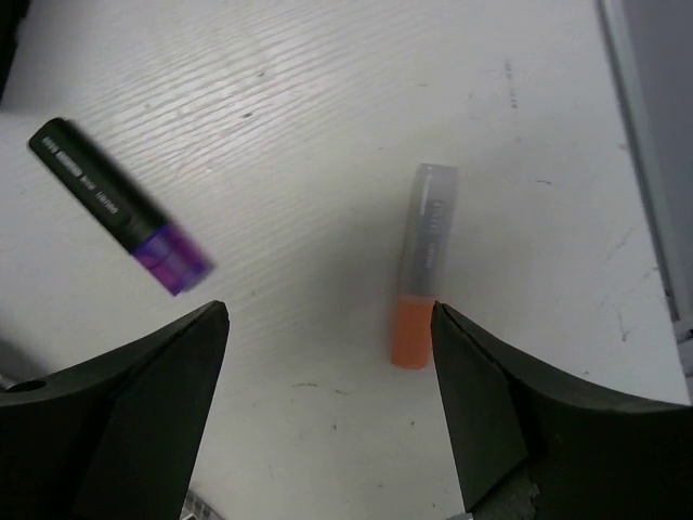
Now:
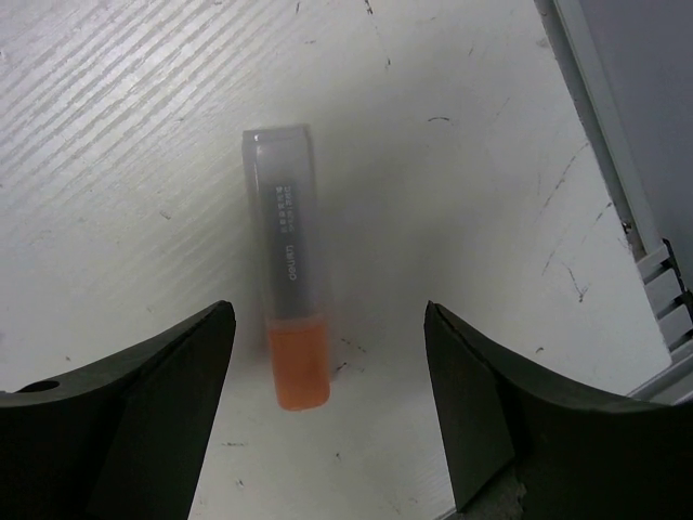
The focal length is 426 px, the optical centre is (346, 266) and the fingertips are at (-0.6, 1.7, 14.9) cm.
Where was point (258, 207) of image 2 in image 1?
[420, 212]
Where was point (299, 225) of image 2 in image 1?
[442, 231]
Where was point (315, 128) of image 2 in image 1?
[463, 171]
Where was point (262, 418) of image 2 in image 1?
[370, 373]
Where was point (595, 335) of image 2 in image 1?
[631, 372]
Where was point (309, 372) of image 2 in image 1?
[419, 338]
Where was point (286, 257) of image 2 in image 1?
[428, 250]
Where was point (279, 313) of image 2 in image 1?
[409, 289]
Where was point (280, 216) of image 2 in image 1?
[432, 222]
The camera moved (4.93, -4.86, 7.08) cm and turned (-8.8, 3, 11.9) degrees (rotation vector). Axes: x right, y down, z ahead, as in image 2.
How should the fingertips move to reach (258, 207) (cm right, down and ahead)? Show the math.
Same point in image 1: (420, 212)
Lens distortion: small
With the camera's turn undone = (420, 212) rotated by (8.8, -3, -11.9) degrees = (380, 132)
Disparity in x = 380 - 258 = 122 px
Pixels from centre = 380 - 346 = 34 px
Depth = (focal length × move right - pixels from centre × move ahead) / disparity = (426 × 4.93 - 34 × 7.08) / 122 = (2100.18 - 240.72) / 122 = 1859.46 / 122 = 15.2 cm
Right of the camera = (x - centre x) × depth / focal length = (258 - 346) × 15.2 / 426 = -3.1 cm
Down from the camera = (y - centre y) × depth / focal length = (207 - 266) × 15.2 / 426 = -2.1 cm
Offset = (right, down, depth) - fingertips = (-3.1, -2.1, 15.2) - (-0.6, 1.7, 14.9) = (-2.5, -3.8, 0.3) cm
Between the fingers? no
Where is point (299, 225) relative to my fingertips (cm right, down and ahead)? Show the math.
Same point in image 1: (442, 231)
Lens distortion: small
With the camera's turn undone = (442, 231) rotated by (8.8, -3, -11.9) degrees = (405, 148)
Disparity in x = 405 - 299 = 106 px
Pixels from centre = 405 - 346 = 59 px
Depth = (focal length × move right - pixels from centre × move ahead) / disparity = (426 × 4.93 - 59 × 7.08) / 106 = (2100.18 - 417.72) / 106 = 1682.46 / 106 = 15.9 cm
Right of the camera = (x - centre x) × depth / focal length = (299 - 346) × 15.9 / 426 = -1.8 cm
Down from the camera = (y - centre y) × depth / focal length = (225 - 266) × 15.9 / 426 = -1.5 cm
Offset = (right, down, depth) - fingertips = (-1.8, -1.5, 15.9) - (-0.6, 1.7, 14.9) = (-1.2, -3.2, 1.0) cm
Between the fingers? no
